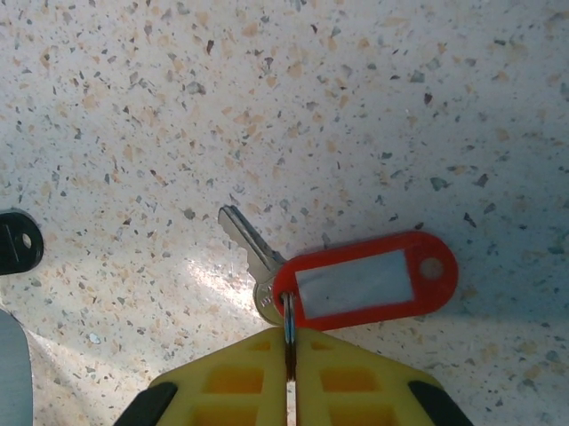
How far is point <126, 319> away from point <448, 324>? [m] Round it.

0.10 m

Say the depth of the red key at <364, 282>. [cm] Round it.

10 cm

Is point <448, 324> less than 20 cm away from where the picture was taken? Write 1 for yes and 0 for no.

1

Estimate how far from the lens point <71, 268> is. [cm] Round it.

12 cm

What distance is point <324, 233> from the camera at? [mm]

97 mm

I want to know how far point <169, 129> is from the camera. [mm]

103 mm

